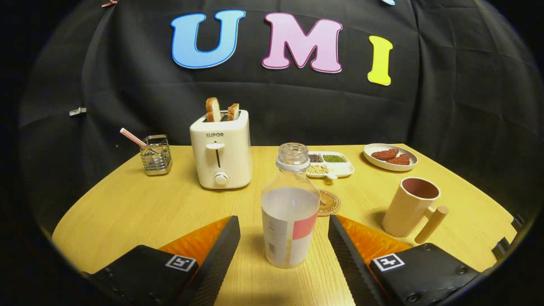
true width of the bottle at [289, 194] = 5.3 cm
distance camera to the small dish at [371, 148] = 63.5 cm
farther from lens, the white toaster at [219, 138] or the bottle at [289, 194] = the white toaster
